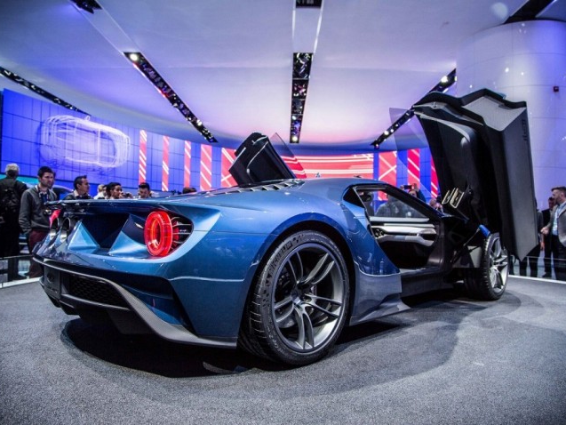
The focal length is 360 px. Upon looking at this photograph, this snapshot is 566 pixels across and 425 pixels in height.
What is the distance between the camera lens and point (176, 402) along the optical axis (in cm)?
153

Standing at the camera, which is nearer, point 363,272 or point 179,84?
point 363,272

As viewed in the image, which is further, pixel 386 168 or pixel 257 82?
pixel 386 168

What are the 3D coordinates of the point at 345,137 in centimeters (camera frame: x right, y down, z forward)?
(278, -336, 1625)

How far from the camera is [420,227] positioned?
3562 mm

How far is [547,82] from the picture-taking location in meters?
6.26

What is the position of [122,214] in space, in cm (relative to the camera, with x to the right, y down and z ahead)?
(-85, 1, 192)

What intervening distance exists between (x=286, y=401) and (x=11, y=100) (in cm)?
1194

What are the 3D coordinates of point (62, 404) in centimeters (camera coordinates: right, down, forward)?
(-90, 79, 148)

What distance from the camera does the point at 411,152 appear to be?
16.9m

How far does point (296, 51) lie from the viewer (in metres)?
8.13

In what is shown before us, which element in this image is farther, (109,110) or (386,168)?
(386,168)

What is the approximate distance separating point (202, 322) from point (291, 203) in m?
0.78

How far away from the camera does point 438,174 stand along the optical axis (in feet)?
11.6

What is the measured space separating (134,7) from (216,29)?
4.99 ft

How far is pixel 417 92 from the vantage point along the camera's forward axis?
10.7 m

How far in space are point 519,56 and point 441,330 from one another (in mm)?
5980

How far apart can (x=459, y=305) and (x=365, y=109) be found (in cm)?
1006

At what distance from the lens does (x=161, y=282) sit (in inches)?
62.9

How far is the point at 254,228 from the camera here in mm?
1778

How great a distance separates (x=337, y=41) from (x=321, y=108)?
467cm

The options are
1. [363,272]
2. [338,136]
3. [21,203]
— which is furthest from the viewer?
[338,136]

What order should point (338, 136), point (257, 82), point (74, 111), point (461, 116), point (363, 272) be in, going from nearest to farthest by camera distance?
point (363, 272), point (461, 116), point (257, 82), point (74, 111), point (338, 136)
